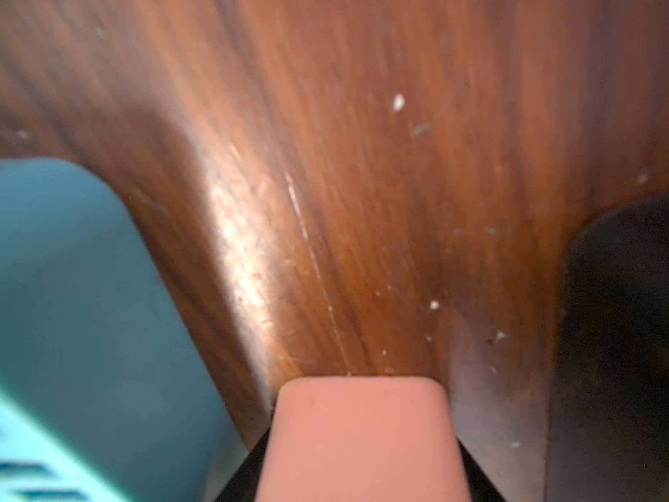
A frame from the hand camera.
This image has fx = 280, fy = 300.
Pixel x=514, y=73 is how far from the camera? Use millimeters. About 41 millimeters.
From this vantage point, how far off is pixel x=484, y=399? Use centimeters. About 7.9 centimeters.
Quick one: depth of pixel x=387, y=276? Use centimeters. About 6.0 centimeters.
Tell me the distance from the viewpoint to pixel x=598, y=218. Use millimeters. About 50 millimeters.
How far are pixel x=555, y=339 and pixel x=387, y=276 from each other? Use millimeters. About 46 millimeters.
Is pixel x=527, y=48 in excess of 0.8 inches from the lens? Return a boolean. True
